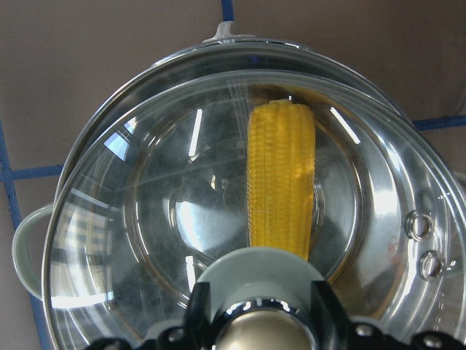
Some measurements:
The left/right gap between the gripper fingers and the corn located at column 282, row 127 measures 20 millimeters right.
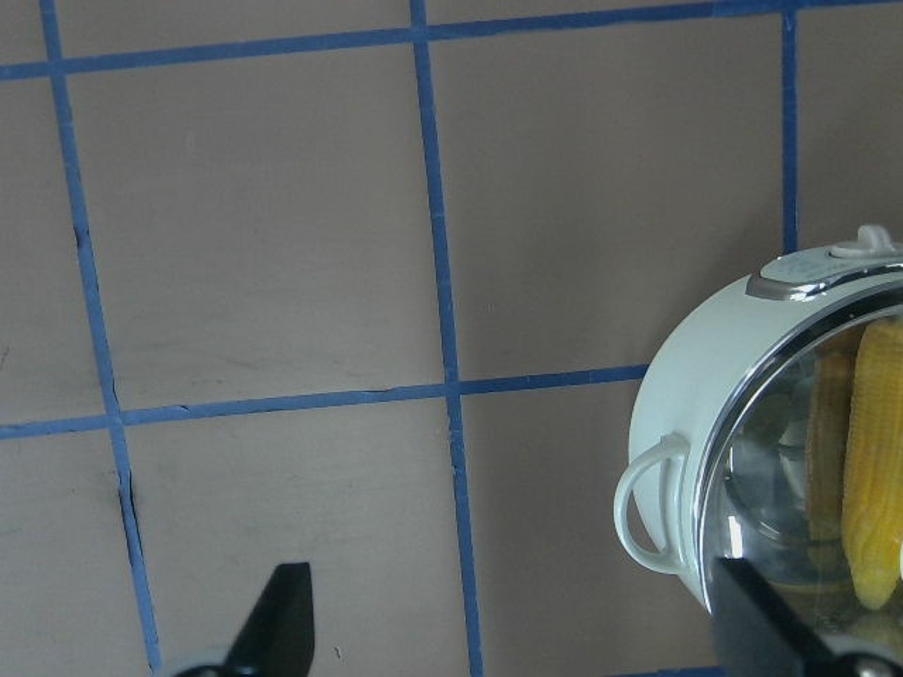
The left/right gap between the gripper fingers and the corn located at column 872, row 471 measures 236 millimeters right.
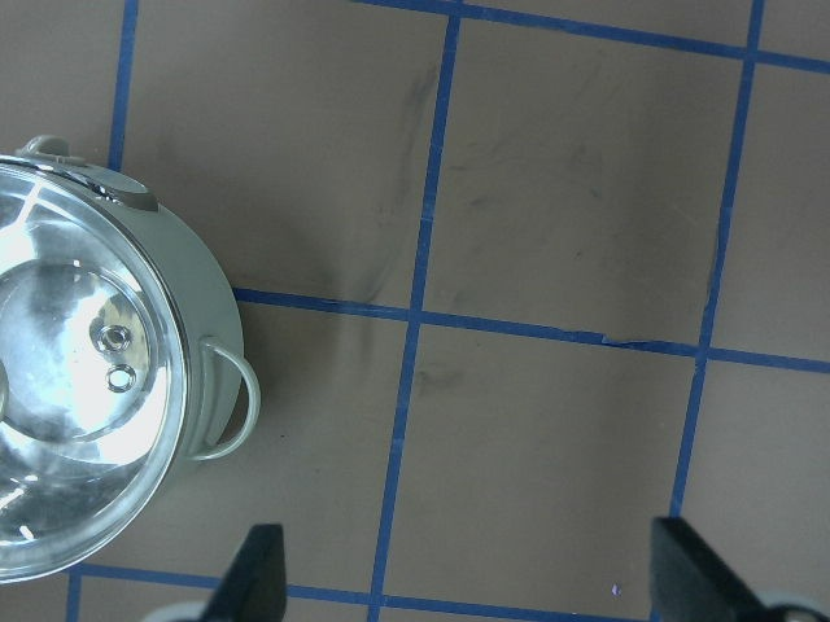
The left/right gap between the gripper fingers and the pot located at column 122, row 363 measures 203 millimeters left.
